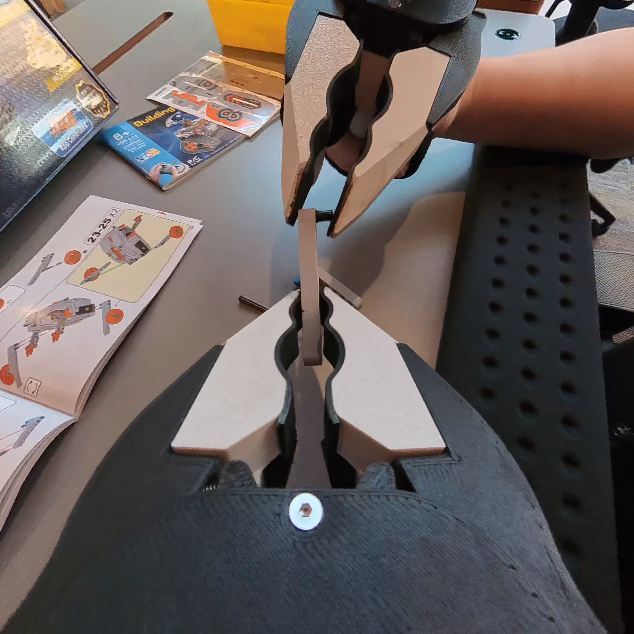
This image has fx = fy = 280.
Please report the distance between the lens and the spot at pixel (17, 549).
15.9cm
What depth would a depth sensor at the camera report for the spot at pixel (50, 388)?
19.0cm
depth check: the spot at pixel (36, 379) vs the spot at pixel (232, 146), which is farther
The spot at pixel (232, 146)
